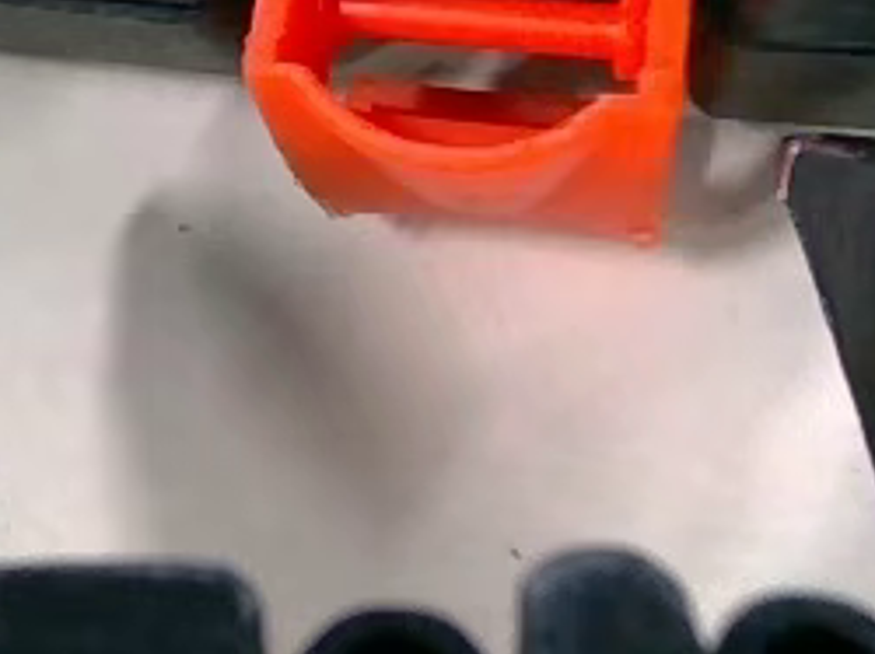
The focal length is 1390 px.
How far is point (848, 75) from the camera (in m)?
0.094
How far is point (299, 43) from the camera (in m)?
0.093
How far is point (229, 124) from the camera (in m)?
0.130
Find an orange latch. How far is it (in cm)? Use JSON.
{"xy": [404, 148], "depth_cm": 9.6}
